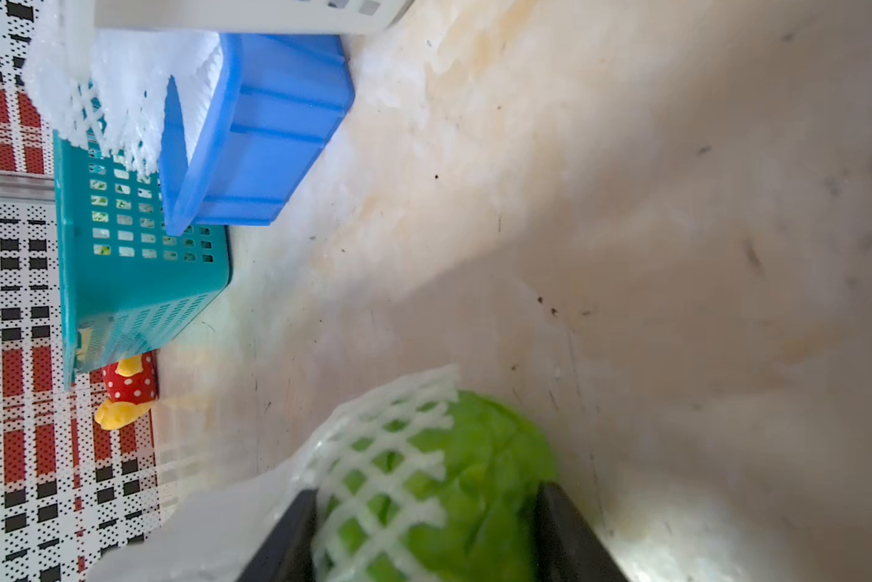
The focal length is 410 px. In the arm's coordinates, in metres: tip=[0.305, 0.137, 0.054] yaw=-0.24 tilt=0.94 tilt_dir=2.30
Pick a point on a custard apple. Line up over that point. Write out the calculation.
Custard apple: pixel (494, 496)
Where the gripper would land: (421, 518)
Offset right in the picture ≈ 0.018 m
Offset up in the picture ≈ 0.011 m
Picture right, in the arm's axes = (cos(yaw), sin(yaw)) = (cos(-0.24), sin(-0.24)) = (0.971, -0.238)
Picture up, in the arm's axes = (-sin(yaw), cos(yaw)) = (0.238, 0.971)
Move = offset right × picture right + offset up × picture up = 0.018 × (0.971, -0.238) + 0.011 × (0.238, 0.971) = (0.020, 0.006) m
Target = tip + move = (0.305, 0.137) + (0.020, 0.006) = (0.325, 0.143) m
Length of the move = √(0.020² + 0.006²) = 0.021 m
Lined up already (within 0.02 m)? 0.021 ≥ 0.02, so no
